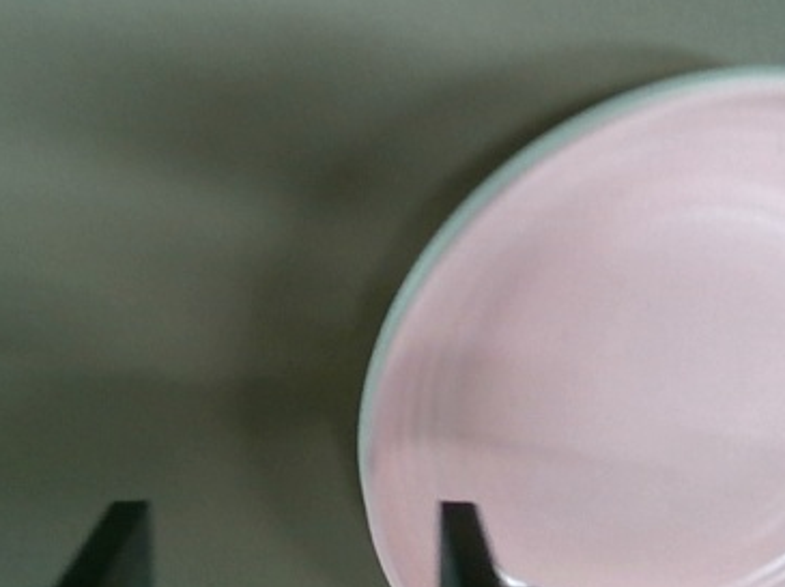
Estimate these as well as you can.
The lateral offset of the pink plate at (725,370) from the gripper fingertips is 12.4 centimeters right.
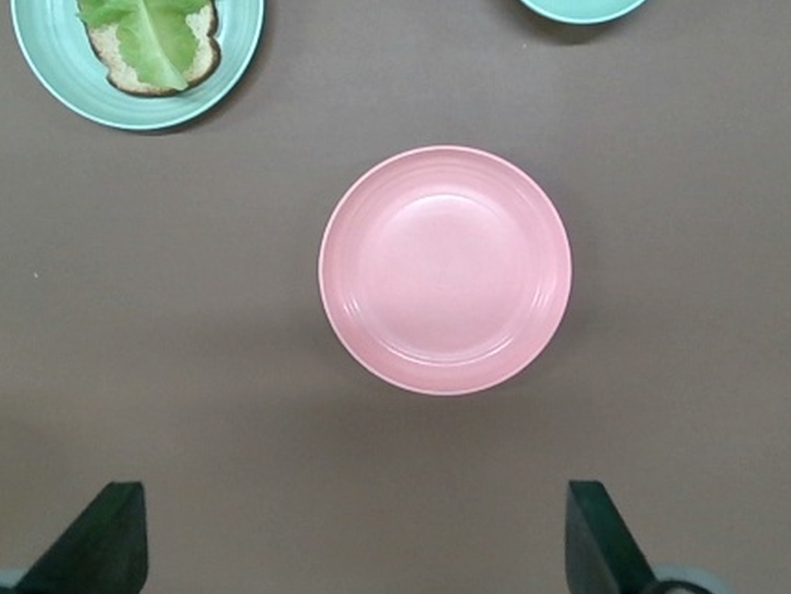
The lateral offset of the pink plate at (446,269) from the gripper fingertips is 4.5 centimeters right.
